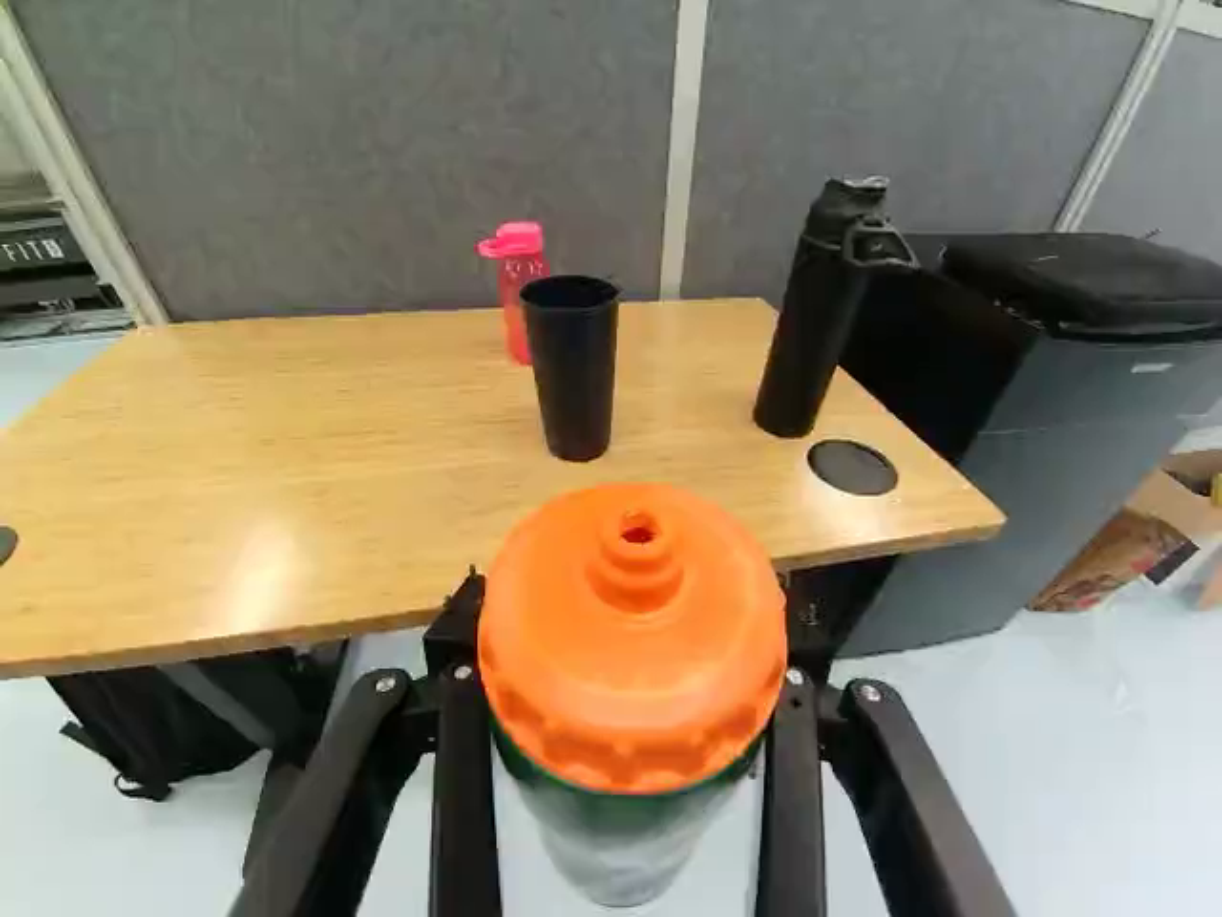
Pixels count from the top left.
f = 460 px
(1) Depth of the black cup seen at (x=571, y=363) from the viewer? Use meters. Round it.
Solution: 0.40 meters
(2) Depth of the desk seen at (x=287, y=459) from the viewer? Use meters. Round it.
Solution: 0.47 meters
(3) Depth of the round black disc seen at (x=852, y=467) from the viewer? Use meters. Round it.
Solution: 0.49 meters
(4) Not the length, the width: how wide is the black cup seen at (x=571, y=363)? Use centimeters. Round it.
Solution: 8 centimeters
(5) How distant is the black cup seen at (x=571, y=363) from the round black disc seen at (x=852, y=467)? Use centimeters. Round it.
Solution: 32 centimeters
